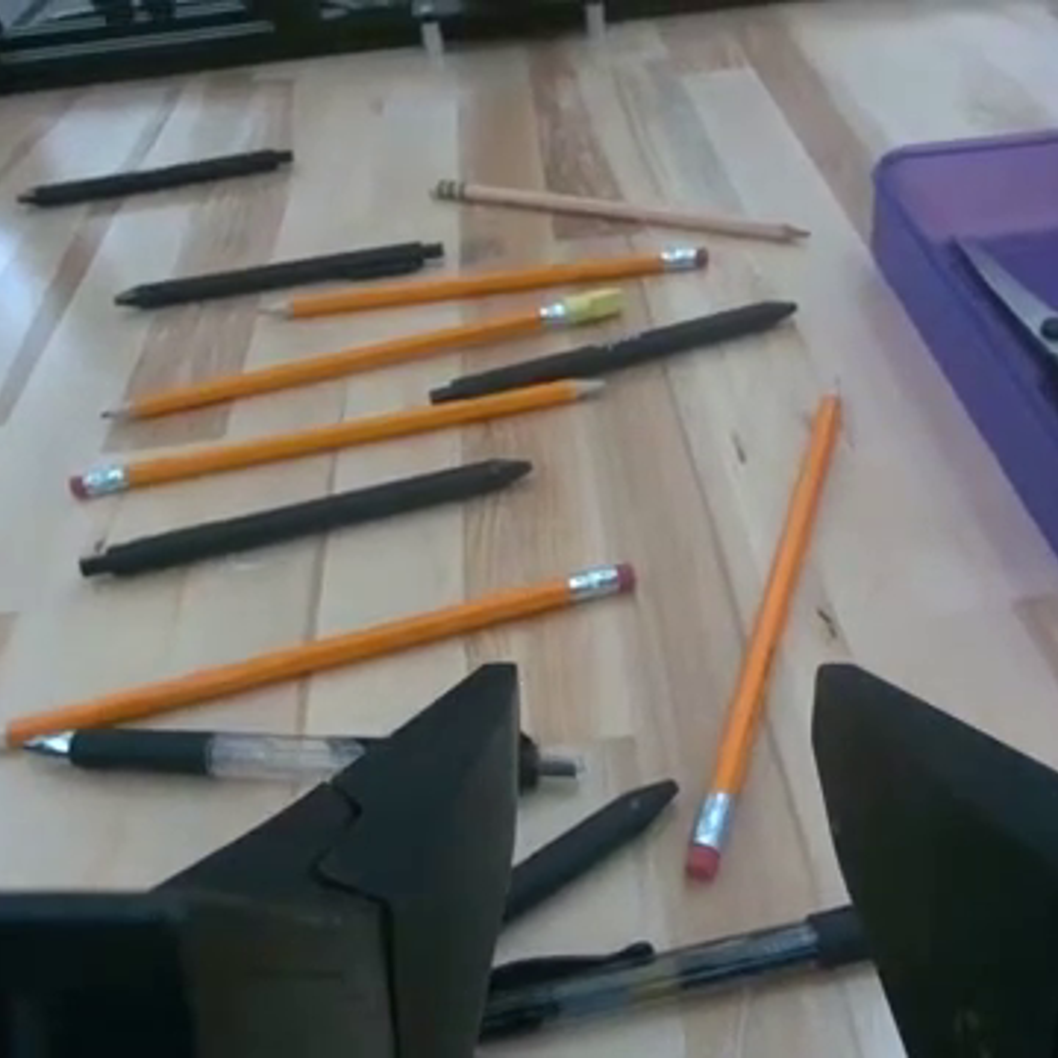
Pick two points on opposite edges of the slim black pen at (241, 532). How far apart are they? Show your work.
Real span ≈ 14.3 cm
Edge pixels: (80, 569), (530, 468)
Apparent span = √((530 − 80)² + (569 − 468)²) = 461 px
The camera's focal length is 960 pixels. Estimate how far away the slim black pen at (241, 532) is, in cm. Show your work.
Distance = focal length × real span / apparent span = 960 × 14.3 / 461 = 29.8 cm
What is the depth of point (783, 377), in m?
0.34
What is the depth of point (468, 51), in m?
0.61
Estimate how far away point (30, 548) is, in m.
0.31
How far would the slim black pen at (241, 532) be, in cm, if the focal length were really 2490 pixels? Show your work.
Distance = focal length × real span / apparent span = 2490 × 14.3 / 461 = 77.2 cm
